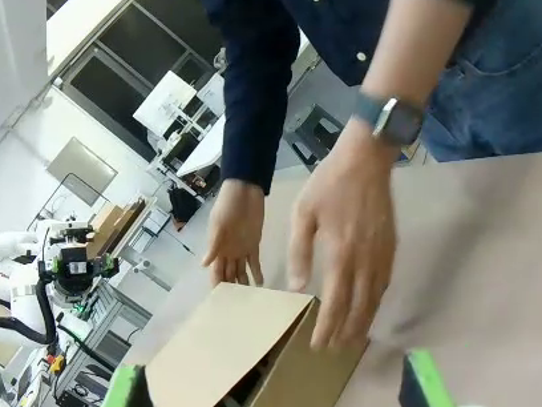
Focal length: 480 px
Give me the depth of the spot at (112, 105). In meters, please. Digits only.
6.20
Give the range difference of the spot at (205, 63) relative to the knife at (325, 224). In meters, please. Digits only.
not in this picture
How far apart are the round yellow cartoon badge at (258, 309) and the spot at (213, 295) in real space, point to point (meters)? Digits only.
round yellow cartoon badge not visible
